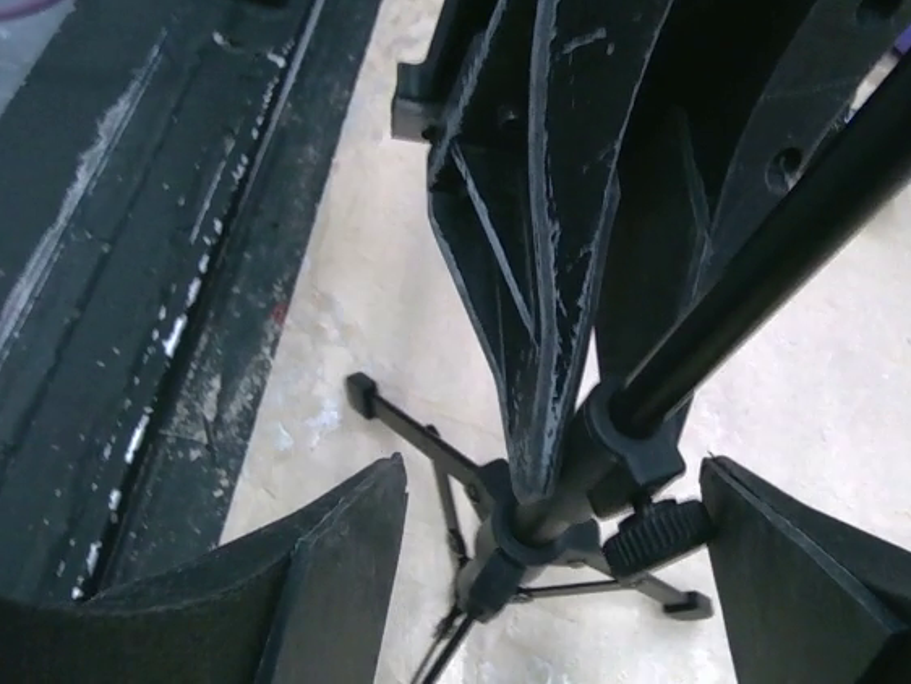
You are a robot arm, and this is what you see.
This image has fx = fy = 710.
To back away from the small thumbscrew near column 662, row 529, should the gripper move toward the left or right side of the image? Left.
Suppose the picture is shown in a mirror. Does the small thumbscrew near column 662, row 529 then appear on the left? Yes.
